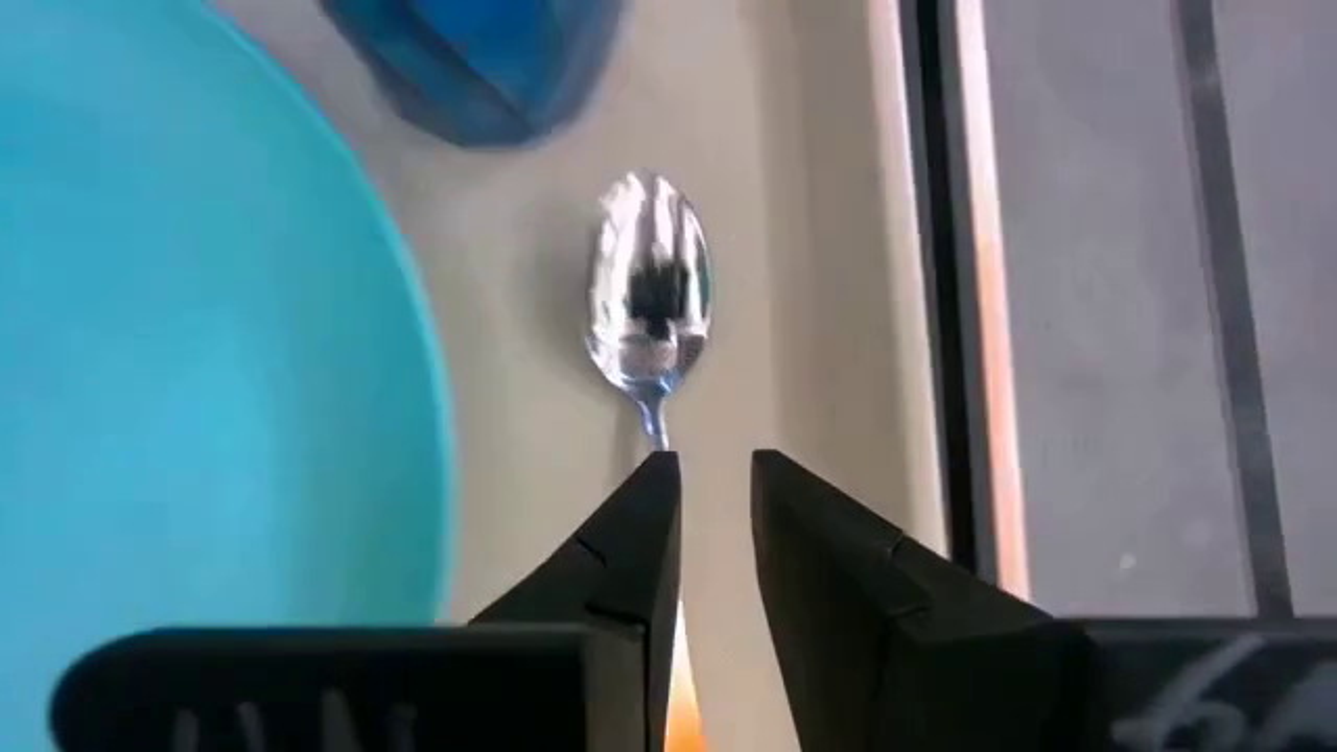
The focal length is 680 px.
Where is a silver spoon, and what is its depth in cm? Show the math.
Pixel: (648, 335)
Edges: (642, 420), (657, 176)
Size in the image = sqrt((657 - 642)^2 + (420 - 176)^2) = 244 px
Physical size ≈ 5.8 cm
Distance from the camera = focal length * physical size / size in the image = 680 * 5.8 / 244 = 16.2 cm
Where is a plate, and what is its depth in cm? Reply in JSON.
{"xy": [224, 408], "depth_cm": 15.1}
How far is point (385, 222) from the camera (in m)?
0.154
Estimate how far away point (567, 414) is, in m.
0.163
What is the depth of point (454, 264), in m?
0.164
